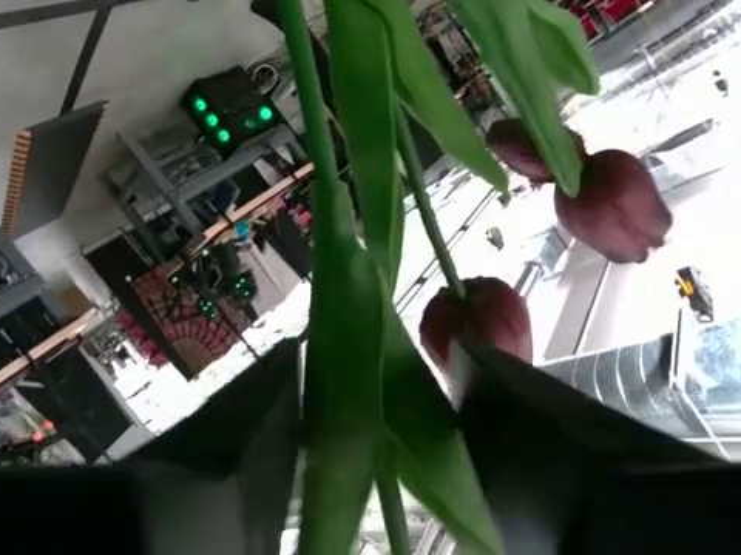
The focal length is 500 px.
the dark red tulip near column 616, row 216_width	38 millimeters
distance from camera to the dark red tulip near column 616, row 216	170 millimeters
